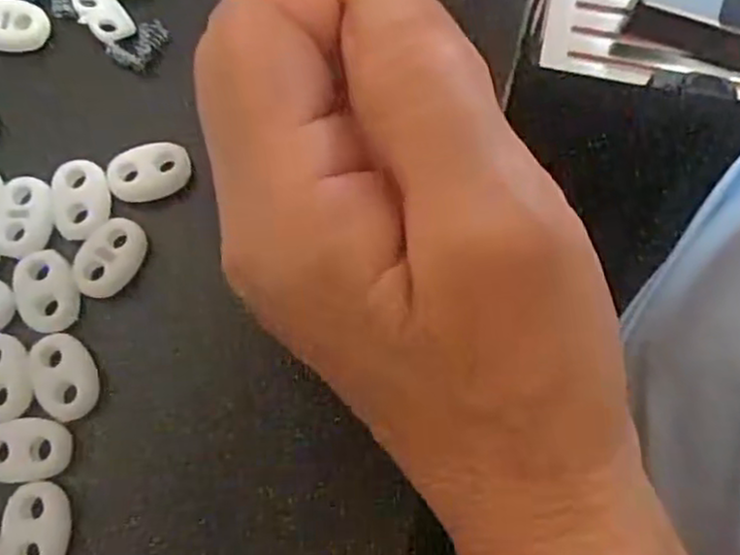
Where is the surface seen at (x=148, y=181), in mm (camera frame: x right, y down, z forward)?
(-60, -26, 194)

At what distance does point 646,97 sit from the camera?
2.124 feet

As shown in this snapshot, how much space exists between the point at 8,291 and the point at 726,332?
0.736ft

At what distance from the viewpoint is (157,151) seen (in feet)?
0.640

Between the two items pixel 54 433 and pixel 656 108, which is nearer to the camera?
pixel 54 433

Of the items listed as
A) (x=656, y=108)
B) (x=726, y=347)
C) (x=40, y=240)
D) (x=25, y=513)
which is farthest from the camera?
(x=656, y=108)

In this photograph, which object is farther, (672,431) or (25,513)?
(672,431)

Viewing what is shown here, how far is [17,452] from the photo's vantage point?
6.83 inches

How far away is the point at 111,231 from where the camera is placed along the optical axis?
0.621 feet

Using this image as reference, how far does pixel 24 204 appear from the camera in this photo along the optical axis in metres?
0.191

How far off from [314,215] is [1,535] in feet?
0.384

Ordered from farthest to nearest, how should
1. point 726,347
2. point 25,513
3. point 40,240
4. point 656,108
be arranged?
point 656,108
point 726,347
point 40,240
point 25,513

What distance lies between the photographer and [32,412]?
0.178 metres

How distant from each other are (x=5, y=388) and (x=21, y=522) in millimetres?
33

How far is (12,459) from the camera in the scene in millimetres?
173

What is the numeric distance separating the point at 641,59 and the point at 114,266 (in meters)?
0.652

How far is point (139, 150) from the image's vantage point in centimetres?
19.4

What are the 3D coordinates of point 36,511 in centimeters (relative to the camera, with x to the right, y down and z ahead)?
(-8.0, 5.6, 17.0)

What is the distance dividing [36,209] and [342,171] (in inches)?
4.41

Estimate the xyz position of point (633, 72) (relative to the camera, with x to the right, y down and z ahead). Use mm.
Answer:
(256, -199, 692)

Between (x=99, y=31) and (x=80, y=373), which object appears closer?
(x=80, y=373)

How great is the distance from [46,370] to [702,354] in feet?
0.676

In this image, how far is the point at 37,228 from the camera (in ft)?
0.624
